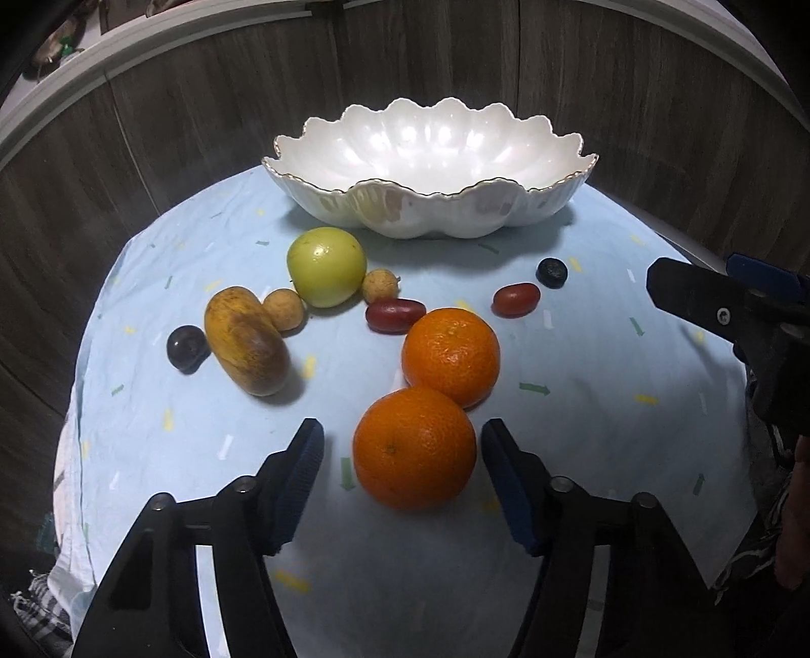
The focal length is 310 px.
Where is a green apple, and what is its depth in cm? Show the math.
Position in the image: (324, 259)
Opposite edges: (292, 280), (363, 250)
Size in the image = √((363 - 292)² + (280 - 250)²) = 77 px
True size ≈ 4.4 cm
Distance from the camera = focal length × true size / size in the image = 310 × 4.4 / 77 = 17.7 cm
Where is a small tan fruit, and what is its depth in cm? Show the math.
Position in the image: (380, 284)
Opposite edges: (361, 289), (398, 281)
Size in the image = √((398 - 361)² + (289 - 281)²) = 38 px
True size ≈ 2.2 cm
Distance from the camera = focal length × true size / size in the image = 310 × 2.2 / 38 = 17.9 cm
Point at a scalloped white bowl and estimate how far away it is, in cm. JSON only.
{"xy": [403, 170], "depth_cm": 30.5}
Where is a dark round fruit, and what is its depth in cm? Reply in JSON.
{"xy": [187, 345], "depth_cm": 15.7}
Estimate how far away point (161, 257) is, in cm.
25.2
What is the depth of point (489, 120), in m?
0.291
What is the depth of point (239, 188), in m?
0.334
